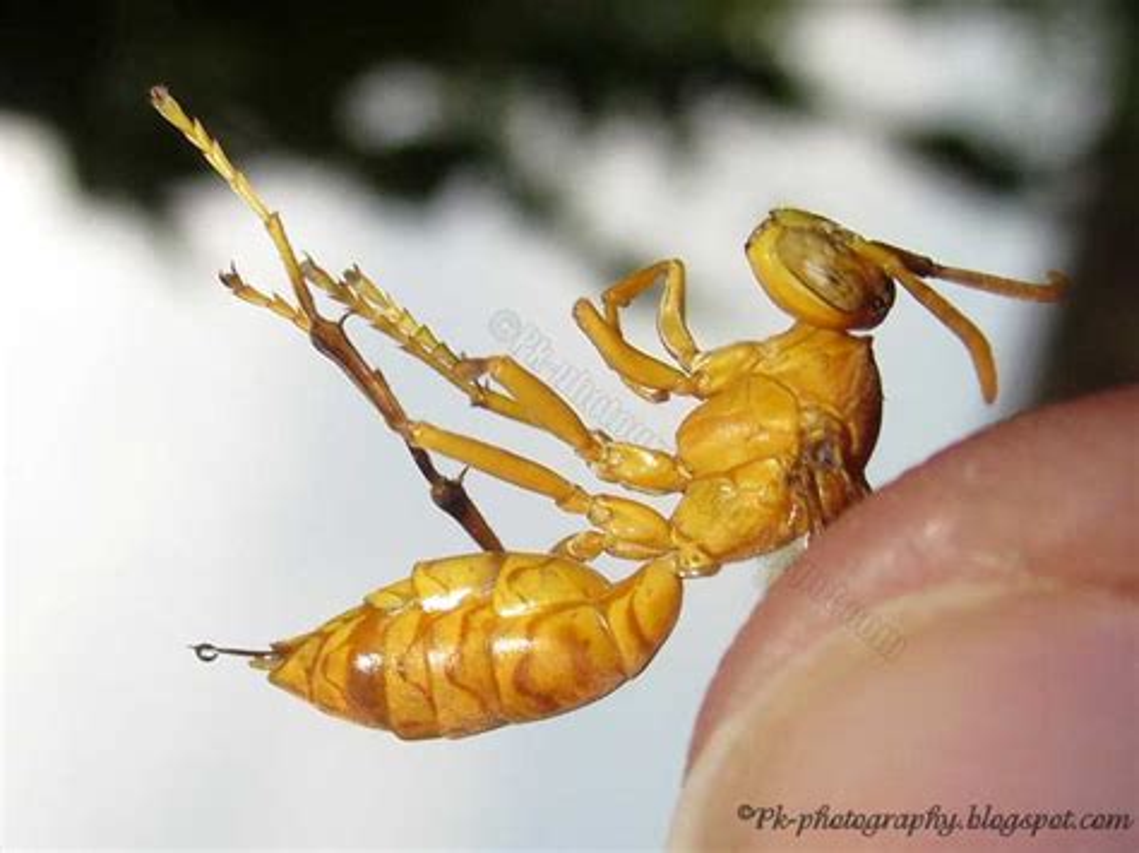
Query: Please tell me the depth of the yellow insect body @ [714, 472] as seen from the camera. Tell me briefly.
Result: The yellow insect body @ [714, 472] sits about 7.1cm away.
